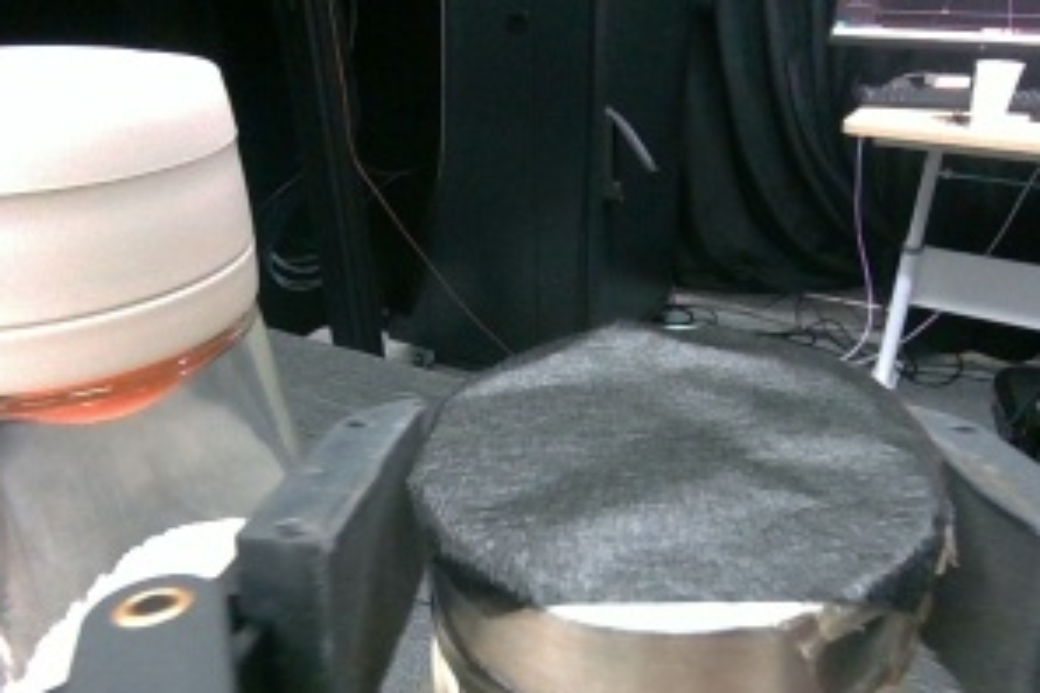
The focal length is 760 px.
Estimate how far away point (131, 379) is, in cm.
10.5
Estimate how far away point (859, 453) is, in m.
0.064
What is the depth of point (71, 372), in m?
0.100
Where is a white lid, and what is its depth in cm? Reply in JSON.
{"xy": [47, 204], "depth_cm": 9.0}
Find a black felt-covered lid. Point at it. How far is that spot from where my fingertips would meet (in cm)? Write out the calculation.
Where the fingertips would meet: pixel (643, 446), depth ≈ 11.2 cm
Black felt-covered lid: pixel (660, 467), depth ≈ 6.4 cm
Forward = object depth − fingertip depth = 6.4 − 11.2 = -4.8 cm
Right of the fingertips ≈ -0.2 cm
Down from the fingertips ≈ -0.1 cm
Distance = √(forward² + right² + down²) = √((-4.8)² + (-0.2)² + (-0.1)²) = 4.8 cm
